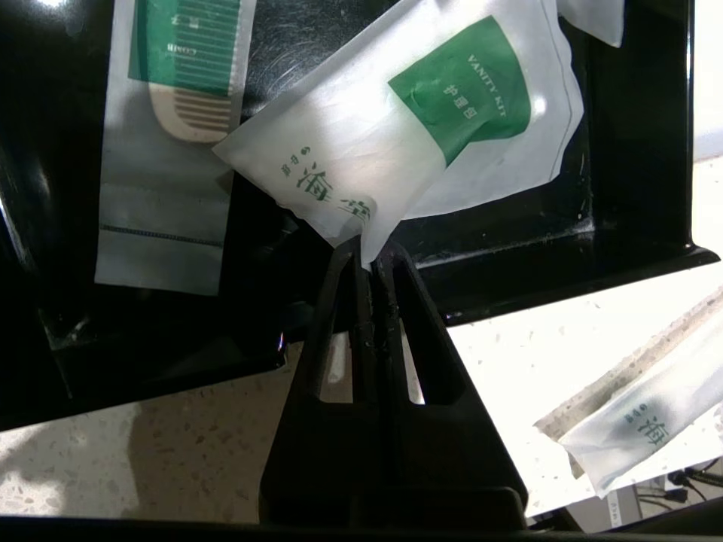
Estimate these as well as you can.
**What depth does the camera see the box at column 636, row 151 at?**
~15.7 cm

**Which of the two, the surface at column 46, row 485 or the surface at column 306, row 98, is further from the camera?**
The surface at column 46, row 485

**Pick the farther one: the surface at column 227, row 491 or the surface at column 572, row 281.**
The surface at column 227, row 491

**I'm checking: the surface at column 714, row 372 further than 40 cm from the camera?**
No

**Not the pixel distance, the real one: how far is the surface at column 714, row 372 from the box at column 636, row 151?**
~9.4 cm

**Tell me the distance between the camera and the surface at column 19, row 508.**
~16.7 cm

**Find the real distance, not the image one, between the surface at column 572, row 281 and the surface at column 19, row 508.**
~20.3 cm

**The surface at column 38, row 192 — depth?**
~14.6 cm

